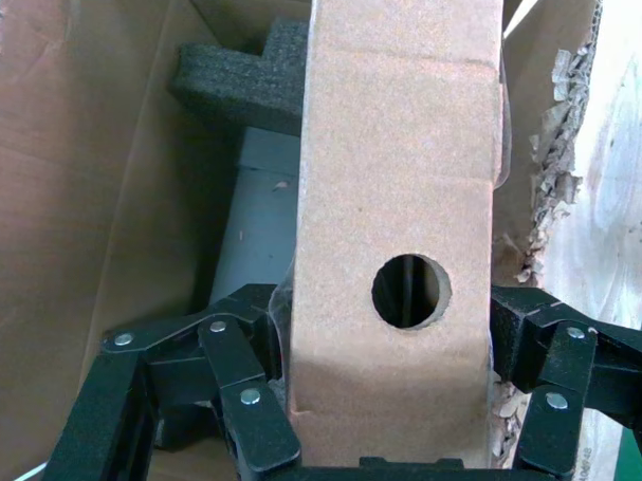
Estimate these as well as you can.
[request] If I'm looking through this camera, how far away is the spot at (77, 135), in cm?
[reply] 30.3
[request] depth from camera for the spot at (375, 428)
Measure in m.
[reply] 0.114
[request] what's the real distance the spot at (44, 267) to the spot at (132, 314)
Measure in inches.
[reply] 4.5
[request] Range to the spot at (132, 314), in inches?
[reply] 15.9
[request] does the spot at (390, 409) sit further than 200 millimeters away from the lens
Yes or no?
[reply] no
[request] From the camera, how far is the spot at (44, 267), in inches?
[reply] 11.8
